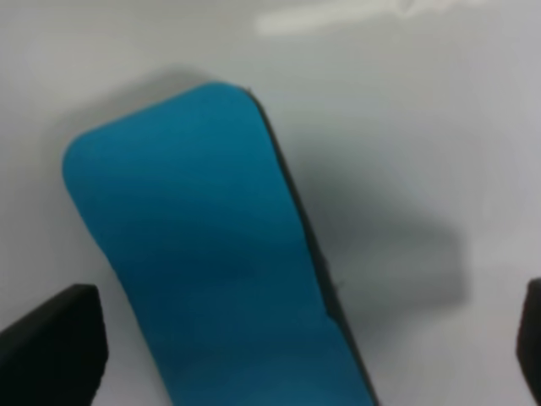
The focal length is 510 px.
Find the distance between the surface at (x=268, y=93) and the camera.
0.121 m

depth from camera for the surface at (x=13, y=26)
0.123 m

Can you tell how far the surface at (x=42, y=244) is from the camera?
0.129 m

